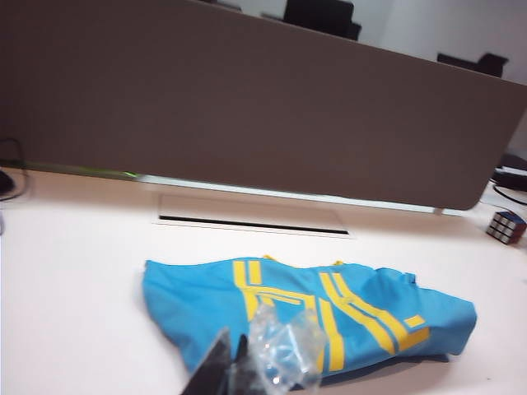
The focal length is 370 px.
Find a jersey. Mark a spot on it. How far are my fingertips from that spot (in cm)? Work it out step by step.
Where the fingertips would meet: pixel (233, 348), depth ≈ 9.5 cm
Jersey: pixel (375, 317), depth ≈ 46.2 cm
Ahead = object depth − fingertip depth = 46.2 − 9.5 = 36.7 cm
Right of the fingertips ≈ 13.9 cm
Down from the fingertips ≈ 10.9 cm
Distance = √(ahead² + right² + down²) = √(36.7² + 13.9² + 10.9²) = 40.7 cm
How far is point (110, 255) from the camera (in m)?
0.547
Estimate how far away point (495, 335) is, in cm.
57.5
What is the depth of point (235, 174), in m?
0.799
